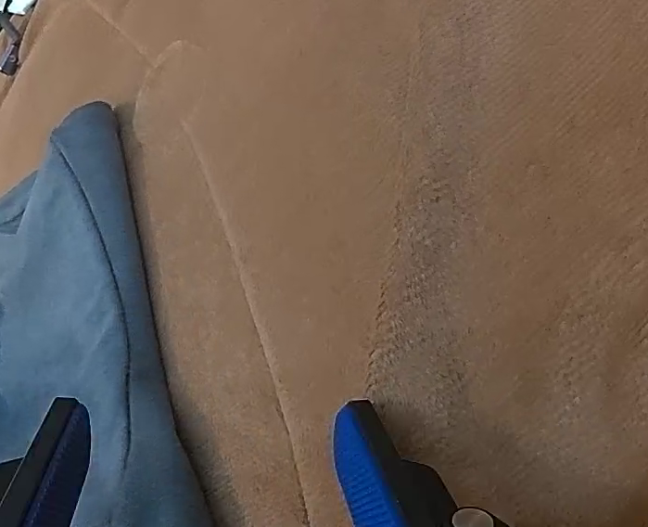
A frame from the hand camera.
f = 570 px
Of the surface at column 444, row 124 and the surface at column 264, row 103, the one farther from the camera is the surface at column 264, row 103.
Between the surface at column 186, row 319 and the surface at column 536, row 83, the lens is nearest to the surface at column 536, row 83.
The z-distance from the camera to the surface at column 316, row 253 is 16.5 cm.
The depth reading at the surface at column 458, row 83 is 14.8 cm.
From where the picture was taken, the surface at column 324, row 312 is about 15.8 cm away.
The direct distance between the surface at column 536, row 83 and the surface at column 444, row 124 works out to 2.7 cm.
